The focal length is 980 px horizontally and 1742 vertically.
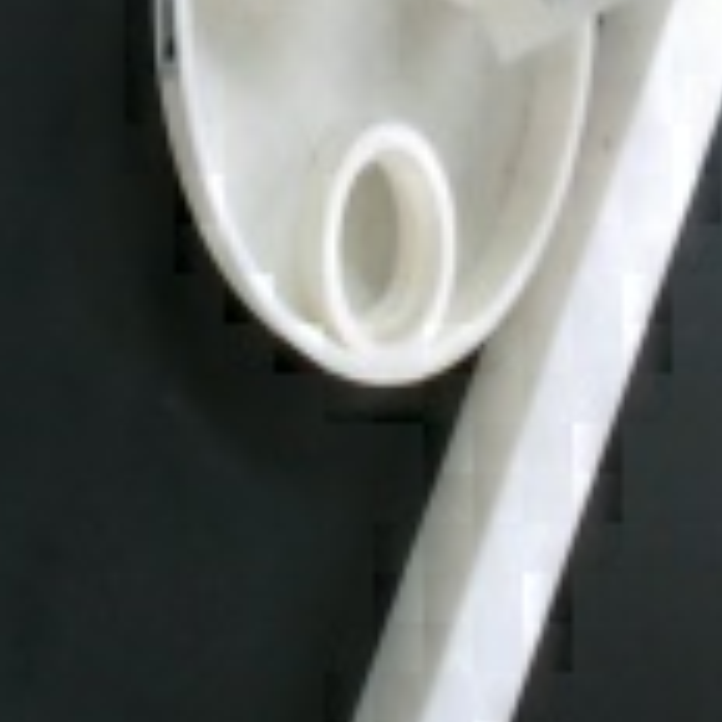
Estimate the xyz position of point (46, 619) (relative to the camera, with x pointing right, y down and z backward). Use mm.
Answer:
(-76, 35, -235)

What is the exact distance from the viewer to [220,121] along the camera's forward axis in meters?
0.229

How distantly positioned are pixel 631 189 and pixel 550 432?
3.9 cm

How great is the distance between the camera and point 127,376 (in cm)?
23.7

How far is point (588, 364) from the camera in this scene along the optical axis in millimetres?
244

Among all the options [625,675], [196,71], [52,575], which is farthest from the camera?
[625,675]

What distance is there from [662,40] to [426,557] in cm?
9.3

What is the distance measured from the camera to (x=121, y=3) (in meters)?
0.229

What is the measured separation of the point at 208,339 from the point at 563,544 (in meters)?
0.091

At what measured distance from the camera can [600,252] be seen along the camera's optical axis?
0.798 ft

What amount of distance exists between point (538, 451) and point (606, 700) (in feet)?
0.224

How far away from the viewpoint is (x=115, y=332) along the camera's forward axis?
23.5cm

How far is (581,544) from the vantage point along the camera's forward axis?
282mm

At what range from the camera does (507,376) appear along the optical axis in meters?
0.252

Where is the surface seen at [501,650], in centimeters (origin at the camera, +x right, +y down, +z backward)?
(3.3, 3.9, -24.2)

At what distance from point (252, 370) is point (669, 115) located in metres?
0.109

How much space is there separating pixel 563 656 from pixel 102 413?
13.4 centimetres

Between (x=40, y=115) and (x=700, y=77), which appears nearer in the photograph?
(x=40, y=115)

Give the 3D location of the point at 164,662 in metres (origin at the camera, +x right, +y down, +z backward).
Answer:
(-0.049, 0.043, -0.246)

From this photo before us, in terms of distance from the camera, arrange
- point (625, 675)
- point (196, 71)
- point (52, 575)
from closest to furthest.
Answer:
point (196, 71) < point (52, 575) < point (625, 675)

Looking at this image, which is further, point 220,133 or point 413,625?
point 413,625

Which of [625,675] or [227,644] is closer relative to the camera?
[227,644]

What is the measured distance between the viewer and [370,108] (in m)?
0.244
